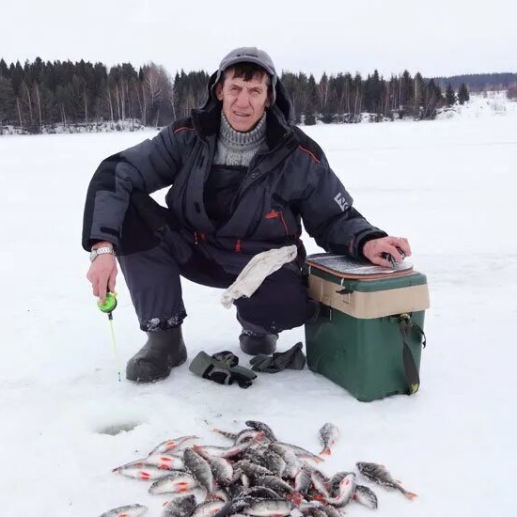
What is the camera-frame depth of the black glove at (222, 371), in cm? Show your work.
Edges: (194, 357), (256, 378)
Real size across the line of sight ≈ 34.5 cm
Size in pixels = sqrt((256 - 194)^2 + (378 - 357)^2) = 65 px
Focal length ≈ 570 px
Depth = focal length * real size / size in pixels = 570 * 34.5 / 65 = 302.5 cm
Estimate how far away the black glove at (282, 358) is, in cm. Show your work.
Edges: (253, 370), (304, 353)
Real size across the line of sight ≈ 30.1 cm
Size in pixels = sqrt((304 - 253)^2 + (370 - 353)^2) = 54 px
Depth = focal length * real size / size in pixels = 570 * 30.1 / 54 = 317.7 cm
